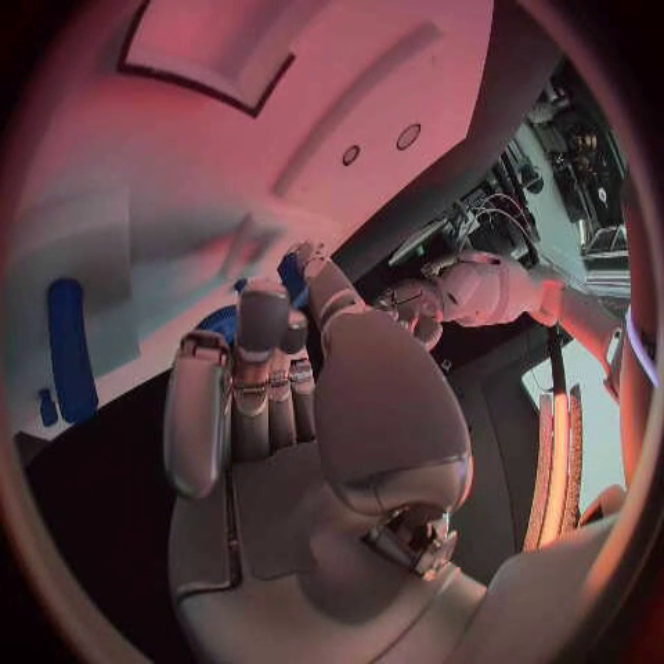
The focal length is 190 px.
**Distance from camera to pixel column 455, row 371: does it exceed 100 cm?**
yep

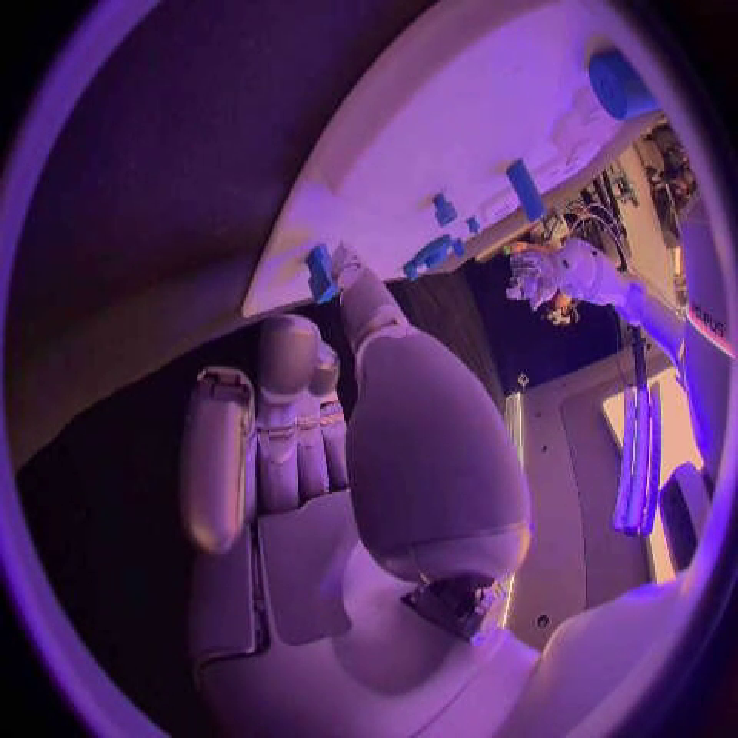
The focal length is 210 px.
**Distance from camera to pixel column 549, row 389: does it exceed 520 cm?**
nope

